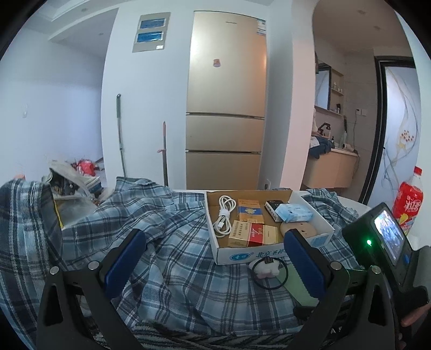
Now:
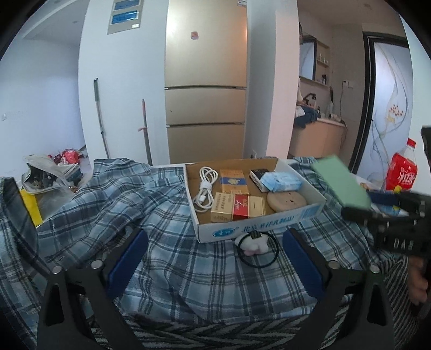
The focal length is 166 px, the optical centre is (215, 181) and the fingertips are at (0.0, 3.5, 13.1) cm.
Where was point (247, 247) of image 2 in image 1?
[260, 270]
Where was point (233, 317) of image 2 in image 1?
[244, 330]
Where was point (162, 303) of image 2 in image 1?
[179, 314]
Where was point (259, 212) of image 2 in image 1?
[272, 240]
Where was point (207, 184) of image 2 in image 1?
[225, 212]
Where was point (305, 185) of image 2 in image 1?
[316, 216]
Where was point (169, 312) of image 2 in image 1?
[184, 323]
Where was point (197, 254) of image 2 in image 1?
[214, 274]
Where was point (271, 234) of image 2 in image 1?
[282, 260]
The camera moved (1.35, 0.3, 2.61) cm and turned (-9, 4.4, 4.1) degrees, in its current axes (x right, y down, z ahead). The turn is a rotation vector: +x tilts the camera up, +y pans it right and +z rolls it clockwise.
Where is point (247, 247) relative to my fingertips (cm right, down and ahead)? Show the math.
In image 1: (260, 270)
Lens distortion: too large to triangulate
Depth by eye ≈ 19.6 cm
Right of the camera ≈ 4.1 cm
Down from the camera ≈ 8.4 cm
Offset = (right, down, depth) - fingertips = (4.1, 8.4, 19.6) - (0.0, 3.5, 13.1) = (4.1, 4.9, 6.5) cm
Between the fingers? no
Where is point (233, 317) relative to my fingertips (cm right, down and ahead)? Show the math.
In image 1: (244, 330)
Lens distortion: too large to triangulate
Depth by eye ≈ 12.2 cm
Right of the camera ≈ 1.8 cm
Down from the camera ≈ 13.5 cm
Offset = (right, down, depth) - fingertips = (1.8, 13.5, 12.2) - (0.0, 3.5, 13.1) = (1.8, 10.0, -0.9) cm
Between the fingers? no
